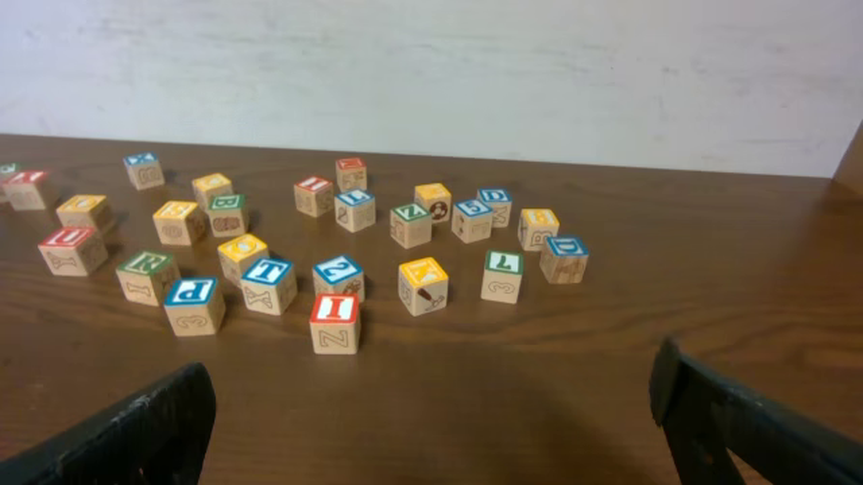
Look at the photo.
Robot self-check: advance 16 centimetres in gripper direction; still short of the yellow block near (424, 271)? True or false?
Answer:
True.
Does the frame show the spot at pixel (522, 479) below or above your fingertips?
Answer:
Below.
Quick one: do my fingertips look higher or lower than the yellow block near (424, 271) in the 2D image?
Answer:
Lower.
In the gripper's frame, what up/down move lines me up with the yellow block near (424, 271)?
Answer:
9.0 centimetres down.
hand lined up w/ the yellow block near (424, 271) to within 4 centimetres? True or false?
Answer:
False.
